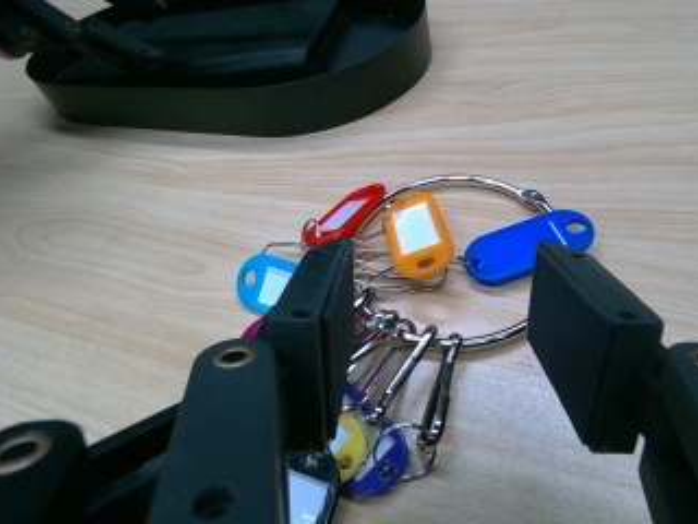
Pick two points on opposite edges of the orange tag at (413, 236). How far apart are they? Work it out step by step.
True span: about 2.1 cm
Edge pixels: (389, 245), (445, 227)
Span in the image = sqrt((445 - 389)^2 + (245 - 227)^2) = 59 px
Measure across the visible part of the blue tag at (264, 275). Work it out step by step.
True span: about 2.1 cm
Edge pixels: (248, 307), (274, 256)
Span in the image = sqrt((274 - 248)^2 + (307 - 256)^2) = 57 px
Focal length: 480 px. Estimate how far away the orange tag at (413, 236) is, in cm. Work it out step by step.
Distance from the camera = focal length * true span / span in the image = 480 * 2.1 / 59 = 17.1 cm
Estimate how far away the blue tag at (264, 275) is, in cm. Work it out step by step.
Distance from the camera = focal length * true span / span in the image = 480 * 2.1 / 57 = 17.7 cm
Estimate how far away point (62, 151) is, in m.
0.295
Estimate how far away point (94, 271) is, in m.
0.213
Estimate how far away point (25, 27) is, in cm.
23.0
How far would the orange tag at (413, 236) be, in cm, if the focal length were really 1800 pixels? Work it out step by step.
Distance from the camera = focal length * true span / span in the image = 1800 * 2.1 / 59 = 64.1 cm
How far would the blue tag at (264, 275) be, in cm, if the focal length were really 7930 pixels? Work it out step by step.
Distance from the camera = focal length * true span / span in the image = 7930 * 2.1 / 57 = 292.2 cm
